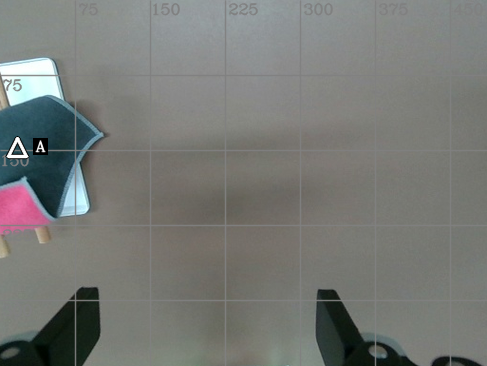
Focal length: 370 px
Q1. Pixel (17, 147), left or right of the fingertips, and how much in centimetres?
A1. 24.9 to the left

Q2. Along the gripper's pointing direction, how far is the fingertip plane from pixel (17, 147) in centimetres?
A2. 27.9

